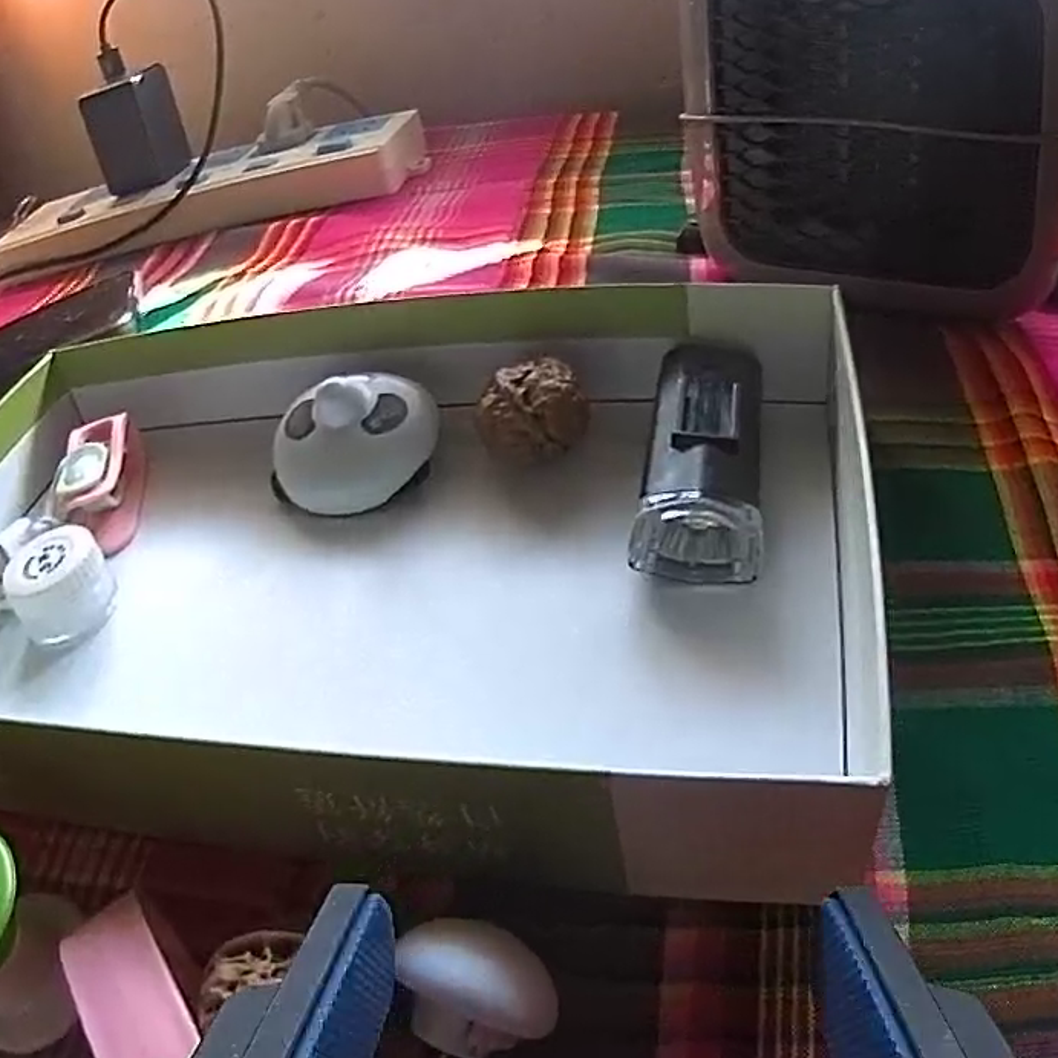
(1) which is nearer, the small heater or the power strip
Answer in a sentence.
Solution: Of the small heater and the power strip, the one in front from the camera's view is the small heater.
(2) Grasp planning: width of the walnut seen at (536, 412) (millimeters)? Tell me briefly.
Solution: Measured across, the walnut seen at (536, 412) comes to 27mm.
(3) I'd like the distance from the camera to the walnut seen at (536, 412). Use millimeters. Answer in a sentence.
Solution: The walnut seen at (536, 412) has a depth from the camera of 214mm.
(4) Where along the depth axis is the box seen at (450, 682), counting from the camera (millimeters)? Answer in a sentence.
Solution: Judging by eye, the box seen at (450, 682) is 187mm from the camera.
